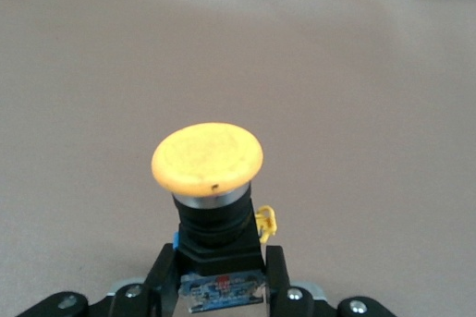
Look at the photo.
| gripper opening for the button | 3.9 centimetres |
